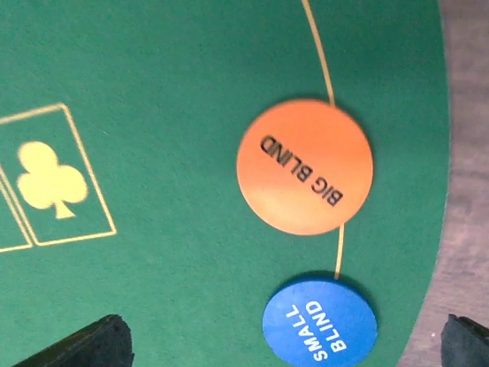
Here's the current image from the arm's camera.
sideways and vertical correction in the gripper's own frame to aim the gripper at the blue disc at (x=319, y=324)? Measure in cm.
You'd move 1.4 cm to the right and 3.3 cm down.
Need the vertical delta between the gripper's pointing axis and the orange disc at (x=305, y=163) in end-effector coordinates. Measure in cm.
You need 3.5 cm up.
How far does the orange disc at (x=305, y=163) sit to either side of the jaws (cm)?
It's 0.6 cm to the right.
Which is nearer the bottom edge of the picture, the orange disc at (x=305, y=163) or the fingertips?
The fingertips are nearer the bottom of the picture than the orange disc at (x=305, y=163).
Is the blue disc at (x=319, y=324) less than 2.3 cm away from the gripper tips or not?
nope
